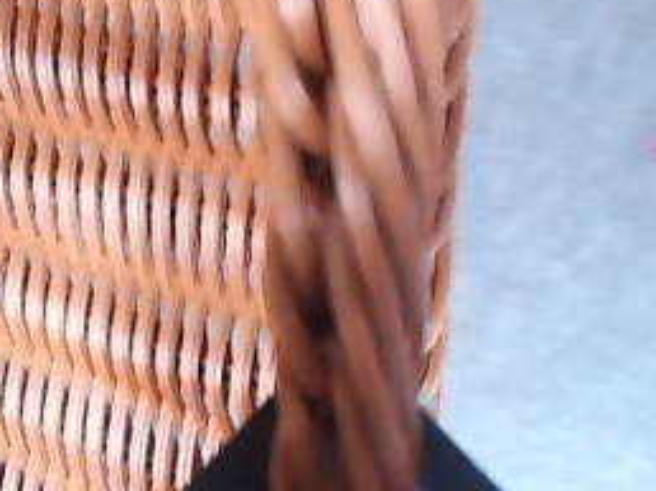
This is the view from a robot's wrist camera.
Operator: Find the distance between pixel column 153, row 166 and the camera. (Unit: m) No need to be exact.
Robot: Roughly 0.19 m.
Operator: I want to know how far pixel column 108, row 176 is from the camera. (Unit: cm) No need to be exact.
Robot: Roughly 19 cm.
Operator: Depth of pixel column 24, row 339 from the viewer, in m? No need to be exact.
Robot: Roughly 0.21 m.
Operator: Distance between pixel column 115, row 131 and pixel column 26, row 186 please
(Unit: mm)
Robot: Roughly 25 mm.
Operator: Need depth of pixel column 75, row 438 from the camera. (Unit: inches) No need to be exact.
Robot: Roughly 8 in.
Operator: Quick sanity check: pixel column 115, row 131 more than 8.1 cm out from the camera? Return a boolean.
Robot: True
